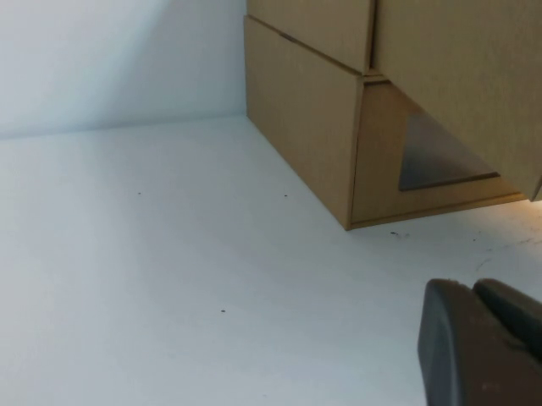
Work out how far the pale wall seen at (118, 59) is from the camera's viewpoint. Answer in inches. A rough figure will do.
23 in
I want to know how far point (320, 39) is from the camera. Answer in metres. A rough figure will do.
0.41 m
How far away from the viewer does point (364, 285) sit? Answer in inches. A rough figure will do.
14 in
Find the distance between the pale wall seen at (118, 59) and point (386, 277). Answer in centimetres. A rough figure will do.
39 cm
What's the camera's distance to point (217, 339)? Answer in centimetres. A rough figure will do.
31 cm
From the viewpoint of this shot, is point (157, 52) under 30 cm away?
no
